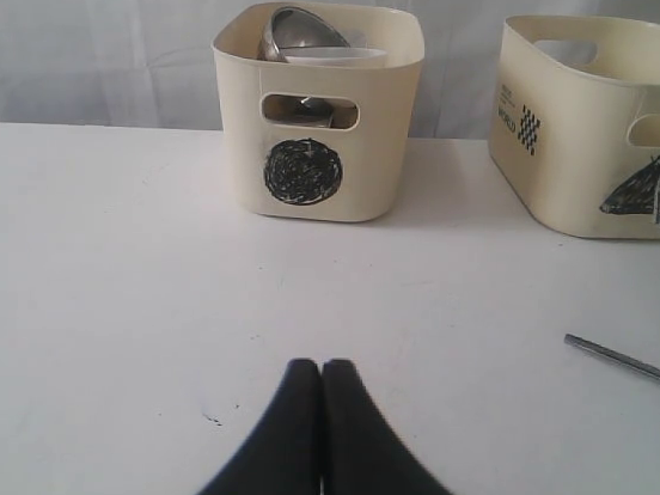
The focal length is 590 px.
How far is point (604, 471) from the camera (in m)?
0.342
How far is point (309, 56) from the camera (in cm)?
63.9
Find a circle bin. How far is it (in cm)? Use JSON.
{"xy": [334, 172], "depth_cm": 57.2}
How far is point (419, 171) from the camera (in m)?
0.720
